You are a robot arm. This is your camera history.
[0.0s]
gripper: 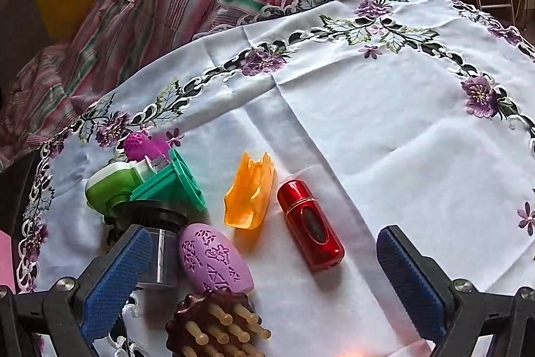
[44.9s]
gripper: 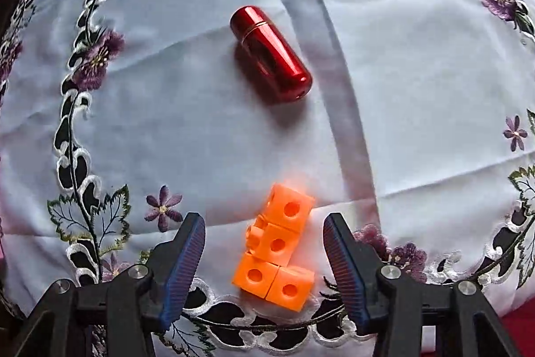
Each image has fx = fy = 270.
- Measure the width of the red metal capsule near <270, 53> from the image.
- 1 in
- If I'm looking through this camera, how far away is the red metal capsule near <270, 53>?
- 6 in
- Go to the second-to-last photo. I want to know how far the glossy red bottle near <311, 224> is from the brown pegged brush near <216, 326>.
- 4 in
